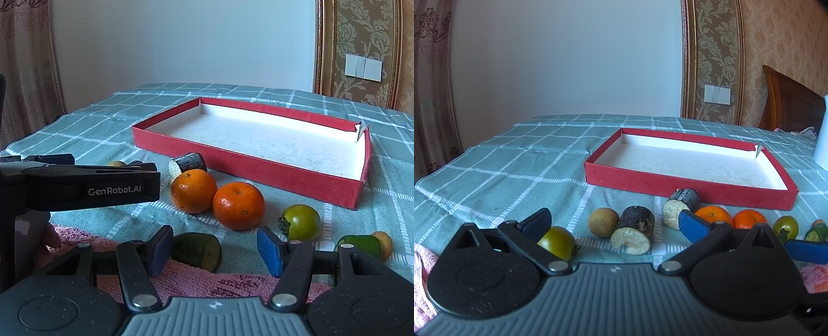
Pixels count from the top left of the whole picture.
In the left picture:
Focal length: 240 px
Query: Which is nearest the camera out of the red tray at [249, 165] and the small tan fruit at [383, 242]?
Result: the small tan fruit
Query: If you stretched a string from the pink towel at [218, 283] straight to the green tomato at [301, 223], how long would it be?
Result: approximately 8.1 cm
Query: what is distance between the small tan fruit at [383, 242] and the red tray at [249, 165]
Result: approximately 15.6 cm
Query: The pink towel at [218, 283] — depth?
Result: approximately 13.1 cm
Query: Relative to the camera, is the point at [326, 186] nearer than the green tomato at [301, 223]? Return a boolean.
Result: false
